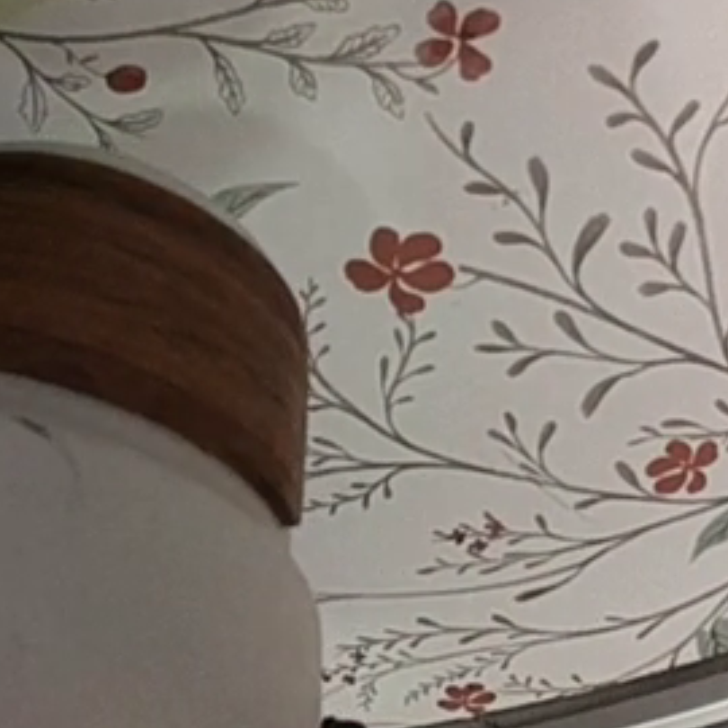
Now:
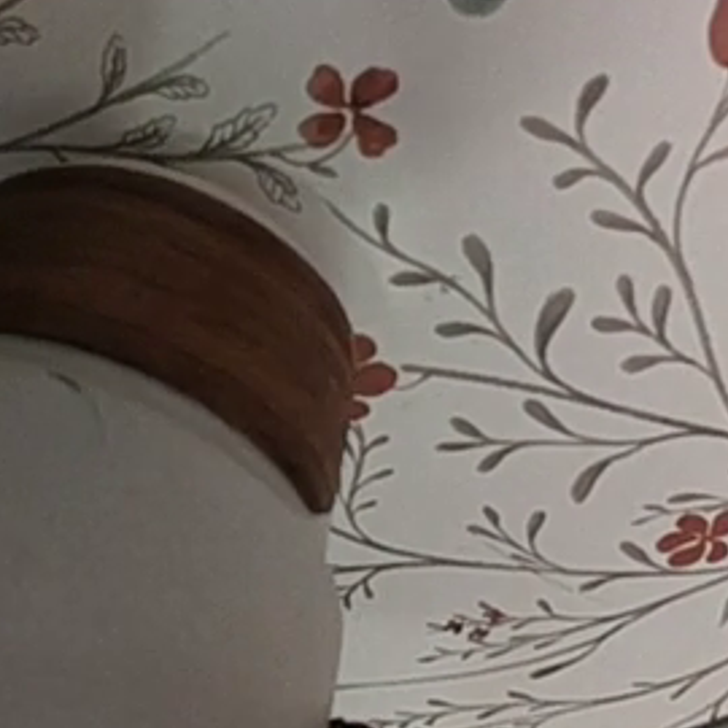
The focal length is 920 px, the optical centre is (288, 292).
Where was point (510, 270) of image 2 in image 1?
[562, 192]
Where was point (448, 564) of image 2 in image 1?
[464, 468]
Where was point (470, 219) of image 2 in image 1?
[537, 143]
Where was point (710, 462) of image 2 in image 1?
[700, 390]
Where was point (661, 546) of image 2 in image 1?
[650, 470]
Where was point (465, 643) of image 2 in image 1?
[463, 555]
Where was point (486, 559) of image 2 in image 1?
[498, 466]
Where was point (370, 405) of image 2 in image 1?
[426, 301]
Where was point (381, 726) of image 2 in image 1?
[368, 645]
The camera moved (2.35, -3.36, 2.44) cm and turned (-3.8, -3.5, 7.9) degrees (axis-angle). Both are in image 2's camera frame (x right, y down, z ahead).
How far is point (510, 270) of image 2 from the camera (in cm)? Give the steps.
In image 1: (562, 192)
Lens distortion: too large to triangulate
Depth by eye: about 13.4 cm
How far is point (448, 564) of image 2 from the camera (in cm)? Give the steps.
In image 1: (464, 468)
Lens distortion: too large to triangulate
Depth by eye: about 17.0 cm
